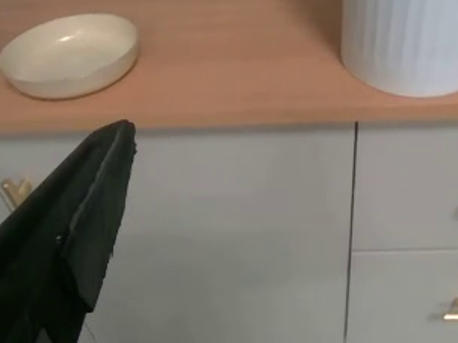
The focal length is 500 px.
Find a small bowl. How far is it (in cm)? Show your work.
Pixel: (68, 56)
Edge pixels: (1, 71), (136, 44)
Size in the image = sqrt((136 - 1)^2 + (71 - 44)^2) = 138 px
Actual size: about 12.9 cm
Depth = focal length * actual size / size in the image = 500 * 12.9 / 138 = 46.7 cm
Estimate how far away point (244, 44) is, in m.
0.515
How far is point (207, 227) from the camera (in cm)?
58.0
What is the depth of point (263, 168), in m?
0.503
